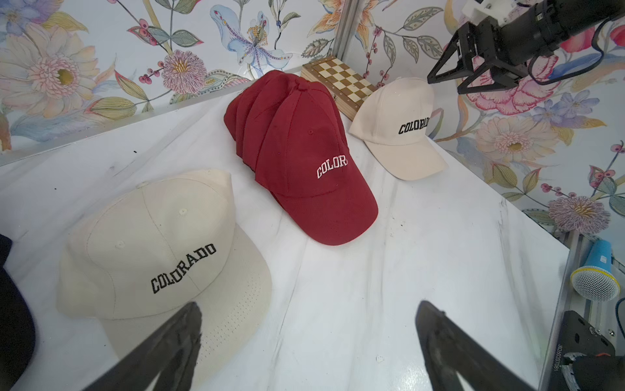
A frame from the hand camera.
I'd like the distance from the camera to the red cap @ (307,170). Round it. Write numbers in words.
thirty-two centimetres

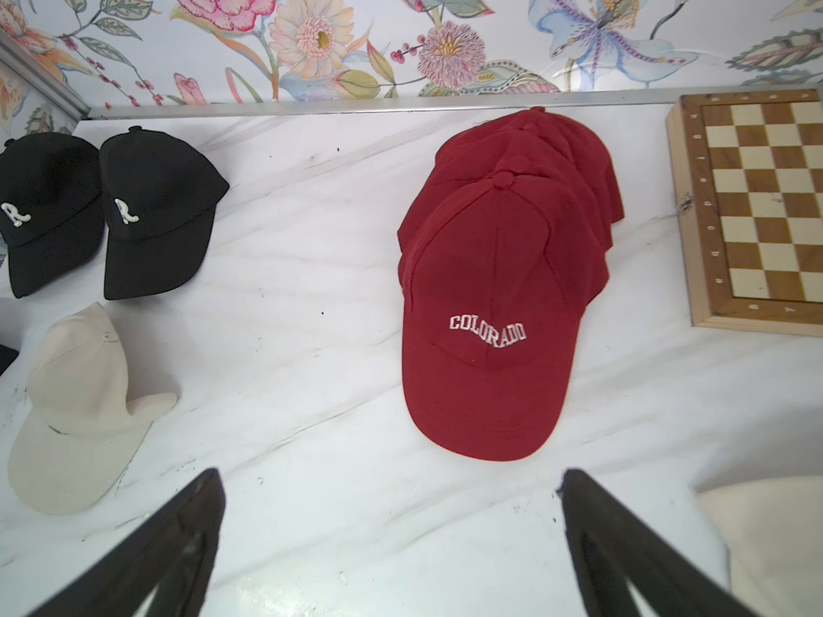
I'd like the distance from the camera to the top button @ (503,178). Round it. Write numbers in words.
twenty-six centimetres

